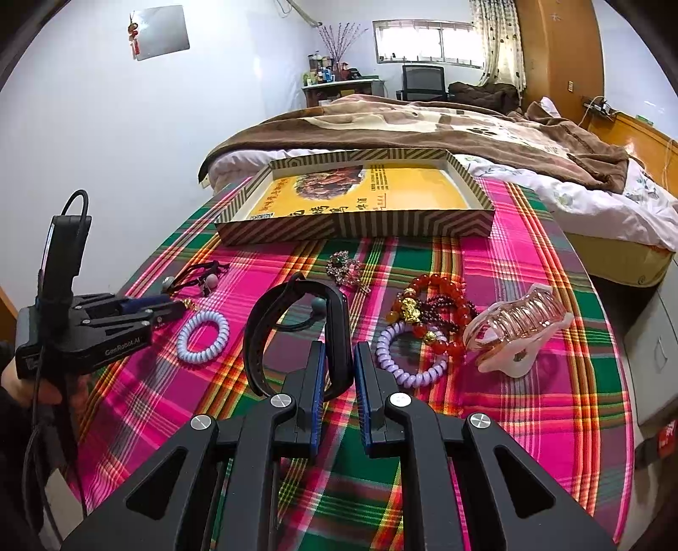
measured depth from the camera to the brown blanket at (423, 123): 91.4 cm
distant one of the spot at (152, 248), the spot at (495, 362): the spot at (152, 248)
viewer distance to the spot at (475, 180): 28.6 cm
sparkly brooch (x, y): (344, 269)
